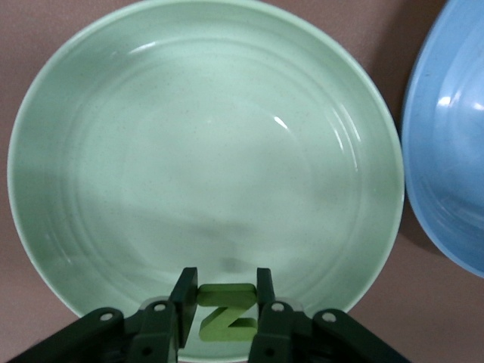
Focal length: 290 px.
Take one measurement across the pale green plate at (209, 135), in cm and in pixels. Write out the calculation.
Physical size ~ 18.4 cm
Edge pixels: (8, 157), (401, 157)
Size in the image = 401 - 8 = 393 px
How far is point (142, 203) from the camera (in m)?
0.17
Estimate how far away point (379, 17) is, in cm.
14.5
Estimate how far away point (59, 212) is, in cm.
16.1
